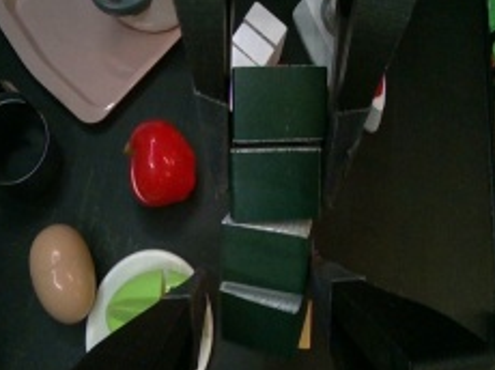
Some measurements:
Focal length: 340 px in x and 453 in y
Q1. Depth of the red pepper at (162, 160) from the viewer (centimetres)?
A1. About 26.8 centimetres.

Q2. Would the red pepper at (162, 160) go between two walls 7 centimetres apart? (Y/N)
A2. Y

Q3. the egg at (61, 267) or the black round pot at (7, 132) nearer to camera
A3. The egg, by the look of it.

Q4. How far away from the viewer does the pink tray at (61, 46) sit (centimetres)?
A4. Approximately 32.3 centimetres.

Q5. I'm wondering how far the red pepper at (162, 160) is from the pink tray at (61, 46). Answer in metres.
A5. About 0.155 metres apart.

